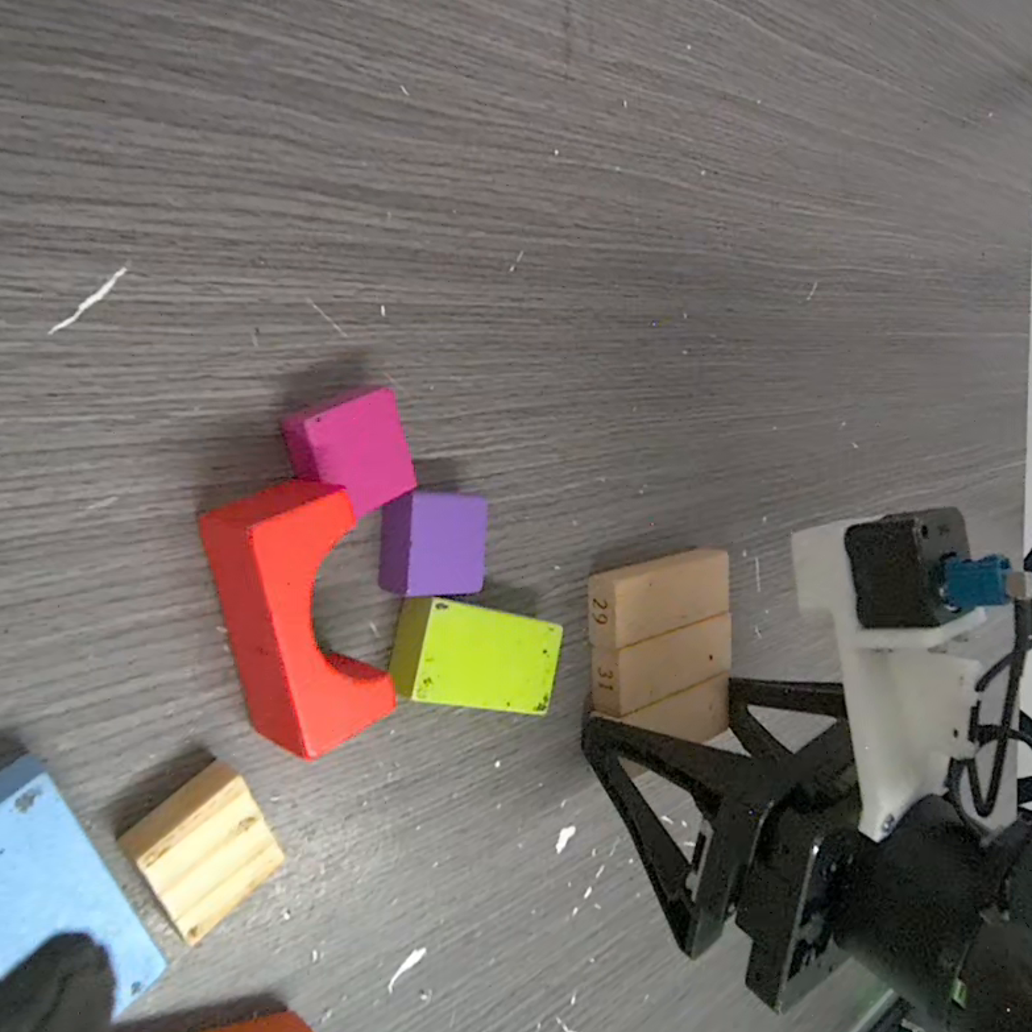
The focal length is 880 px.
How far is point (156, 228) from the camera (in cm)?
22.1
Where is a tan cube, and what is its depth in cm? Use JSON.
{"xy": [200, 849], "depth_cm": 22.3}
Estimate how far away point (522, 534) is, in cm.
31.6
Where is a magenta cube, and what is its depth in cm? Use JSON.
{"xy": [342, 442], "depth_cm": 24.5}
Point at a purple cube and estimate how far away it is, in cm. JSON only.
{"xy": [430, 525], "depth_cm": 26.8}
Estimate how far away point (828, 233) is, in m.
0.457
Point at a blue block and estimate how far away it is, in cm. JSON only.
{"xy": [8, 865], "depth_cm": 19.2}
